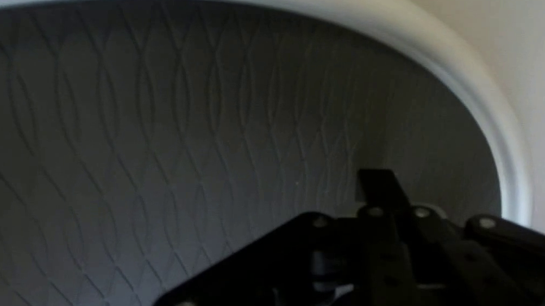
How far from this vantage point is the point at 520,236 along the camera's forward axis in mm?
109

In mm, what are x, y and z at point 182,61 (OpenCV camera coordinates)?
(-30, -31, 137)

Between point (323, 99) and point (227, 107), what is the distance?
3.8 cm

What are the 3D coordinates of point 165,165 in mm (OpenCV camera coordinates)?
(-39, 5, 151)

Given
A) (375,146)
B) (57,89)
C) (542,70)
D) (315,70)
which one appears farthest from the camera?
(542,70)

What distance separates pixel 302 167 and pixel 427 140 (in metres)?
0.061

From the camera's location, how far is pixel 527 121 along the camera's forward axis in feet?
0.776

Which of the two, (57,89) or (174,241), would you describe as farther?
(174,241)

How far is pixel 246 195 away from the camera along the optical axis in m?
0.166

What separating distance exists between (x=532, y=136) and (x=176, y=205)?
0.224m

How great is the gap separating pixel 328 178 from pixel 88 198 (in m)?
0.094

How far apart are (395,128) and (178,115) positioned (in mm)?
92

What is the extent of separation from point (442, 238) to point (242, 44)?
0.294 ft

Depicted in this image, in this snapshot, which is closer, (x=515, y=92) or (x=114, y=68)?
(x=114, y=68)

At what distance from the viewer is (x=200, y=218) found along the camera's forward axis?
0.543 feet

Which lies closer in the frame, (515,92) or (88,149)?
(88,149)

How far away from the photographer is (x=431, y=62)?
16.2 cm

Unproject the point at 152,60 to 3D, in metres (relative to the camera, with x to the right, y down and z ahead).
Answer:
(-0.039, -0.030, 0.134)

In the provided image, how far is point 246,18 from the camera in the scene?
13.5cm

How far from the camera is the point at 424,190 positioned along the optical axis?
7.54 inches

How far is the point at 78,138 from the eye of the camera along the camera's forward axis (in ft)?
0.454

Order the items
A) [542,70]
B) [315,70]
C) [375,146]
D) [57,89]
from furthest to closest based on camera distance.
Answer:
[542,70] > [375,146] > [315,70] > [57,89]

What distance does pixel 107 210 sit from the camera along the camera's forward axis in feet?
0.502
